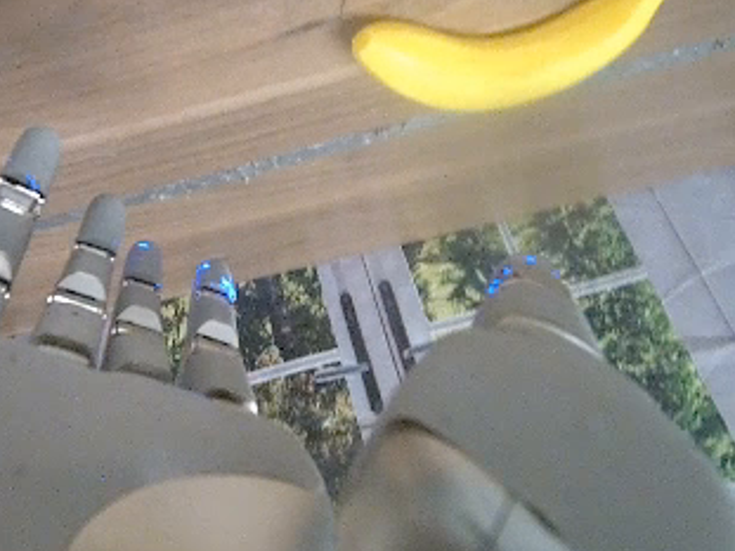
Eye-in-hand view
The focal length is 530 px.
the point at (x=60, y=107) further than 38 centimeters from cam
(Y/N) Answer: N.
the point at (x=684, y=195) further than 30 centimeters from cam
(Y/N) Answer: Y.
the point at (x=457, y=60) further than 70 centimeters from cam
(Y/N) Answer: N.
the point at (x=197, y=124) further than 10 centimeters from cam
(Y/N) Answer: Y.
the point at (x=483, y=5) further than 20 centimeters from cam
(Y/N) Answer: Y.
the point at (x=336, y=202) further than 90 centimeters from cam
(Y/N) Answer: N.
